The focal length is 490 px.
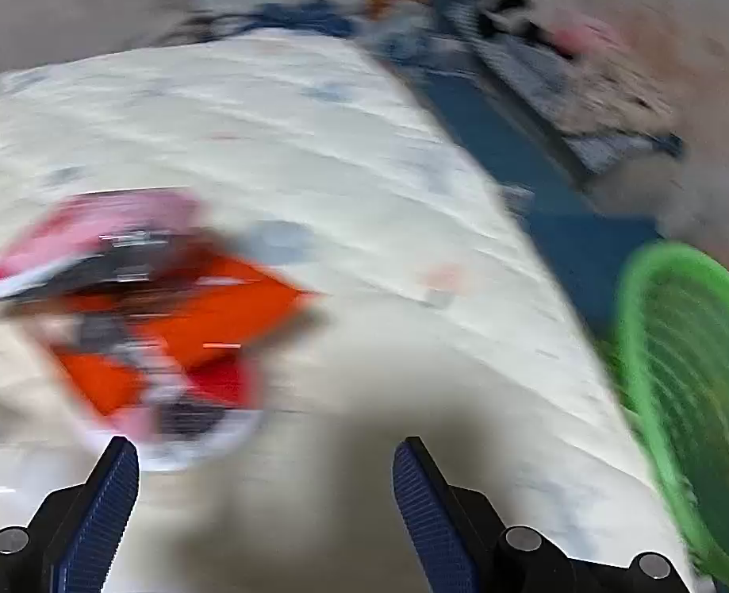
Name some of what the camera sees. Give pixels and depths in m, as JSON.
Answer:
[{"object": "white quilt", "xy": [264, 163], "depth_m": 0.308}]

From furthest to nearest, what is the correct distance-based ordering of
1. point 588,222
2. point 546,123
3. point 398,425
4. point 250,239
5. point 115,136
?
1. point 546,123
2. point 588,222
3. point 115,136
4. point 250,239
5. point 398,425

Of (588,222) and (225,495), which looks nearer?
(225,495)

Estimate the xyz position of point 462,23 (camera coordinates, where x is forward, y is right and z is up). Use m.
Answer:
(1.149, 0.296, 0.721)

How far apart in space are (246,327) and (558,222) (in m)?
0.822

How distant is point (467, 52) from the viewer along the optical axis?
119.8cm

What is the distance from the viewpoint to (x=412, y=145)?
35.7cm

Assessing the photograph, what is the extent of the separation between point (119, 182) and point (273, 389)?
173 mm

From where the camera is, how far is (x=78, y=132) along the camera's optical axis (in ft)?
0.987

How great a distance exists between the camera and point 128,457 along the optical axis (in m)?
0.097

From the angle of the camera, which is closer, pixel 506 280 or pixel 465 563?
pixel 465 563

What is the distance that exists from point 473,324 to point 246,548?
0.157 meters

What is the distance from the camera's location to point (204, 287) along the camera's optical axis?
0.185m

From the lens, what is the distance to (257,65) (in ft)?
1.334

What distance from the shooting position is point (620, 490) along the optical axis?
0.677 ft

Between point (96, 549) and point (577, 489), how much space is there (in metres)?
0.205

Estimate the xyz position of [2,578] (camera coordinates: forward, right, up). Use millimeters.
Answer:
(49, -52, -43)

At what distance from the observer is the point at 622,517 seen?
19.8 centimetres
